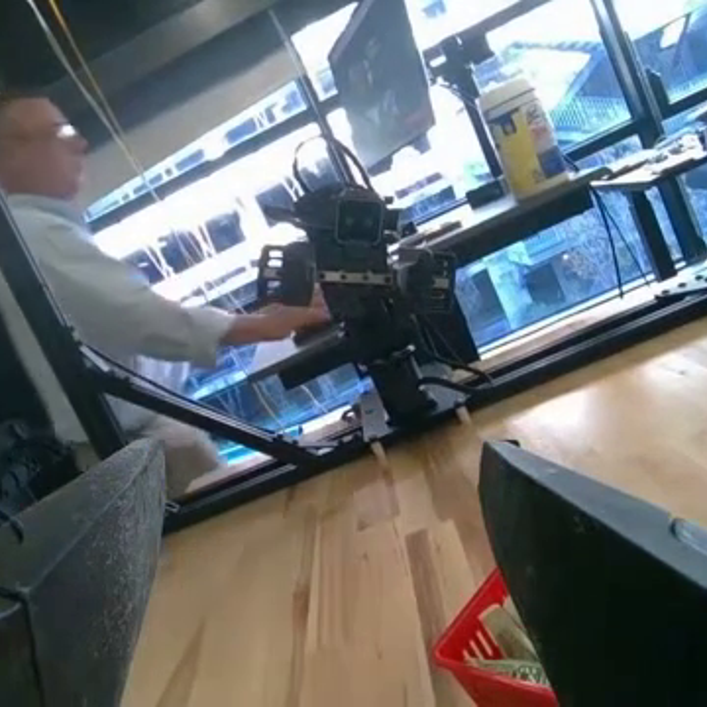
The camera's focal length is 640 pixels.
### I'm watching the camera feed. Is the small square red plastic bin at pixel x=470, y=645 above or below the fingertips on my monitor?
The small square red plastic bin at pixel x=470, y=645 appears below the fingertips in the image.

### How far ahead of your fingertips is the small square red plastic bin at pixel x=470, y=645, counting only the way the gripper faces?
It's 0.158m.

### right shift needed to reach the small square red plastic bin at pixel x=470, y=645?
Yes.

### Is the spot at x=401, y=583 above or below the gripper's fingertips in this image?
The spot at x=401, y=583 appears below the gripper's fingertips in the image.

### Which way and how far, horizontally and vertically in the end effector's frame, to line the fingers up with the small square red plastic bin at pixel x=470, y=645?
Go 0.092m to the right and 0.199m down.

